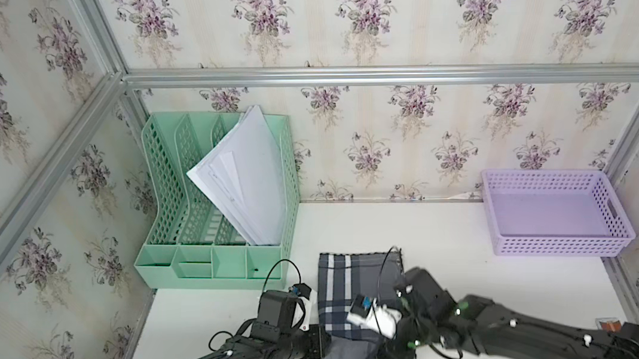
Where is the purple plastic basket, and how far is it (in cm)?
(531, 212), 123.3 cm
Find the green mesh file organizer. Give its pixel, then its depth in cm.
(198, 242), 112.3 cm
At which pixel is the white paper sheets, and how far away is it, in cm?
(245, 171), 96.3 cm
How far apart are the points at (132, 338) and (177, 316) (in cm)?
12.1
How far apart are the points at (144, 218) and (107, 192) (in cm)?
16.0
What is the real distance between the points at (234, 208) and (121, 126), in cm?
32.7
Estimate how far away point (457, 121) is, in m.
1.097
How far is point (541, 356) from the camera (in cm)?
53.6
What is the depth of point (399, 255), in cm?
109.9
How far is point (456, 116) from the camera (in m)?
1.083
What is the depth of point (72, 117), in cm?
82.8
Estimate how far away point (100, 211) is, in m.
0.922
